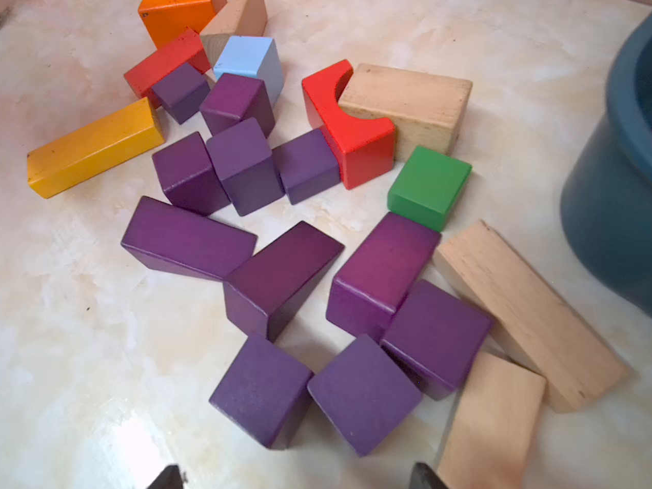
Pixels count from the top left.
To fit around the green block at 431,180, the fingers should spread 3 centimetres.
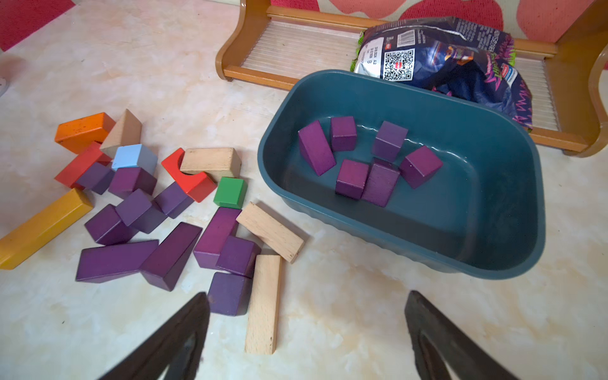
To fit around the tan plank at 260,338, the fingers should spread 3 centimetres.
